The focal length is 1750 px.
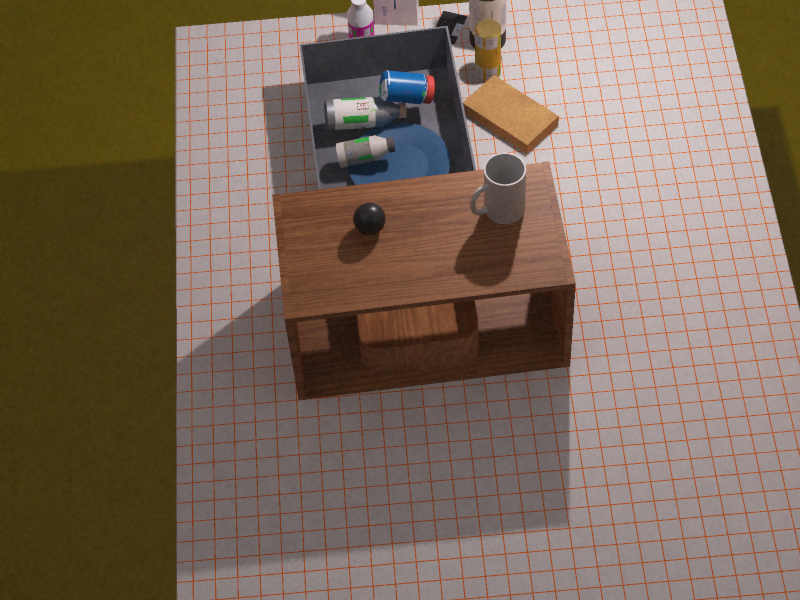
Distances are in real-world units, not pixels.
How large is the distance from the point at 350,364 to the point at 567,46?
89.4 centimetres

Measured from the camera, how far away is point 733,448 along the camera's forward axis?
10.124ft

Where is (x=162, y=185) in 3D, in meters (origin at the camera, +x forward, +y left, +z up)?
(4.251, 0.576, 0.278)

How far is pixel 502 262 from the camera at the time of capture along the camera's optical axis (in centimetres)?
301.1

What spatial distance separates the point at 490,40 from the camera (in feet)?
11.462

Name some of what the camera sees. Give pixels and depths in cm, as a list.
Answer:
- can (487, 49): 351.5 cm
- box (510, 114): 350.6 cm

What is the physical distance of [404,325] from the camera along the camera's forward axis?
324.5 centimetres

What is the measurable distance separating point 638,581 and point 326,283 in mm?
730

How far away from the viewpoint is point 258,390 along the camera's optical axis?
319.7 cm

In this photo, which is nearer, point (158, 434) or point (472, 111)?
point (472, 111)

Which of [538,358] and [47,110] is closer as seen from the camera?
[538,358]

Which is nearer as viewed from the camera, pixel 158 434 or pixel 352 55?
pixel 352 55

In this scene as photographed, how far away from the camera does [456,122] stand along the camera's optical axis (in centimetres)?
353.5

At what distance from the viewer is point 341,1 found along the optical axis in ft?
15.009

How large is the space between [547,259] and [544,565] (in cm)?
52.1

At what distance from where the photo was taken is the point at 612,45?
363.8cm

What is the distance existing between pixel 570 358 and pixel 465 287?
30.1 centimetres

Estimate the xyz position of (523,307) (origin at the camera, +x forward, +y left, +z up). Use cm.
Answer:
(326.0, -23.0, -1.4)
